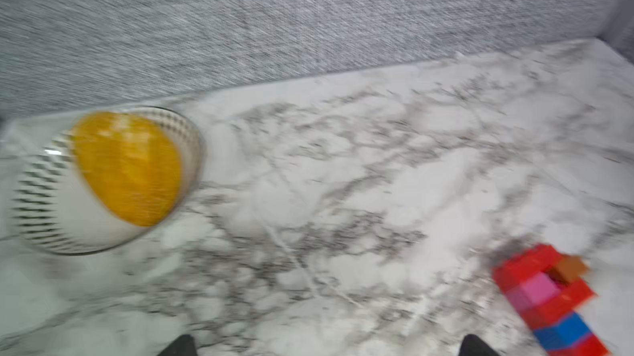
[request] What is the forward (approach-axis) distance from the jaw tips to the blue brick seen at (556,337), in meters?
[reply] ~0.097 meters.
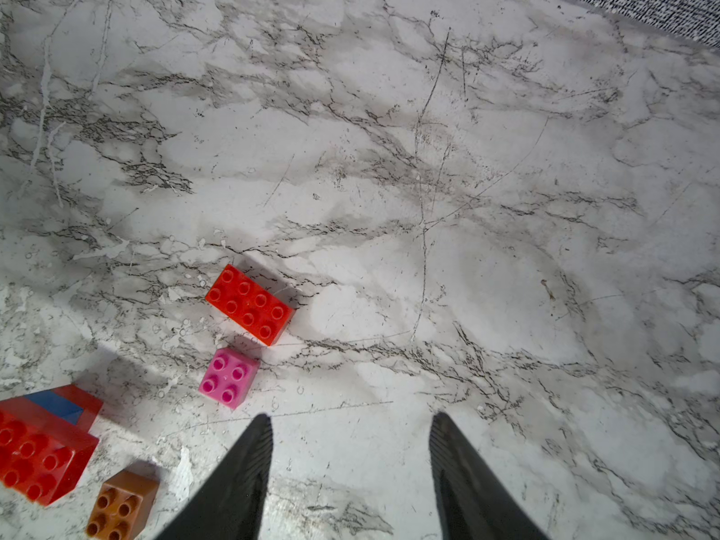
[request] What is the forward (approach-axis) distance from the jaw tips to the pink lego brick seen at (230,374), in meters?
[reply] ~0.106 meters.
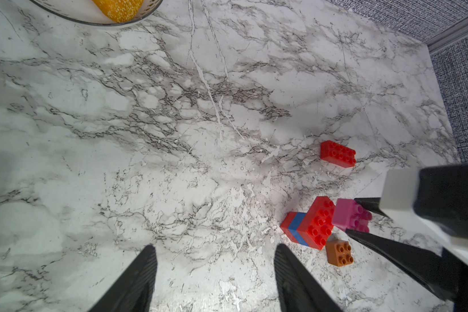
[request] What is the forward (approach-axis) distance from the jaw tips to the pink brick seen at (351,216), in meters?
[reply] ~0.085 meters.
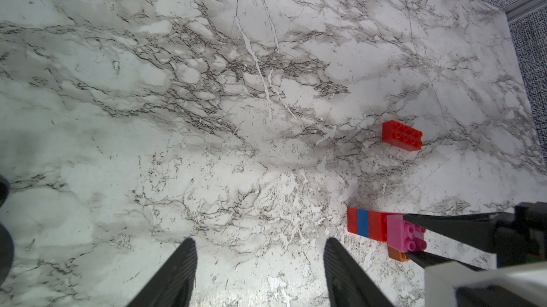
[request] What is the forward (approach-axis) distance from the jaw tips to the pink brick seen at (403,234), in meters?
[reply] ~0.083 meters.
